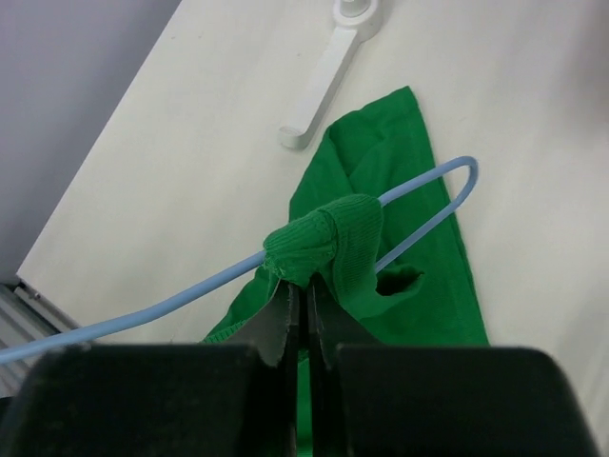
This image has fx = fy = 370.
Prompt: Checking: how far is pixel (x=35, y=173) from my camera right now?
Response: approximately 21.2 inches

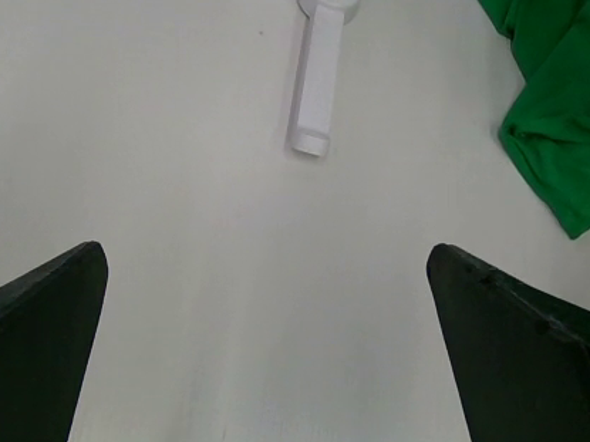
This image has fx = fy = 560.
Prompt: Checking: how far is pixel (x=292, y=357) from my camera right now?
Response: approximately 16.2 inches

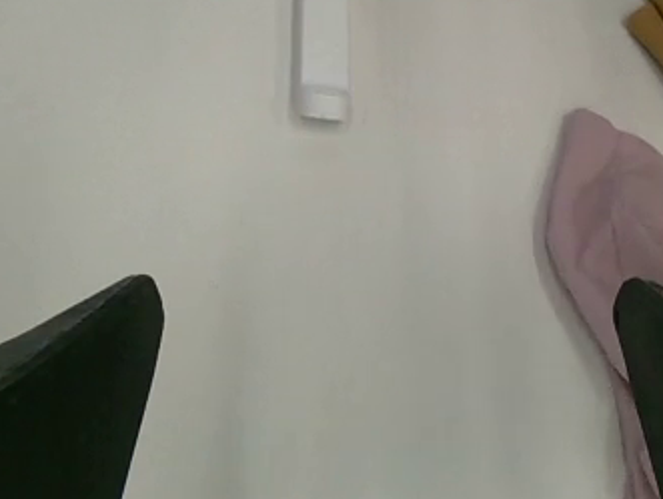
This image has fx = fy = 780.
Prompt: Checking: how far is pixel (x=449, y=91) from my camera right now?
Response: approximately 19.5 inches

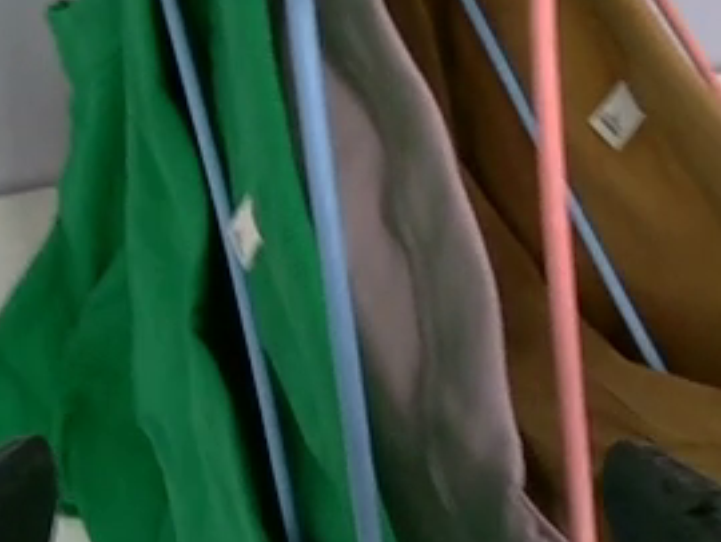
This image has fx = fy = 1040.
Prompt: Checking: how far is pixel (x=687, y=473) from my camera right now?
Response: approximately 5.0 inches

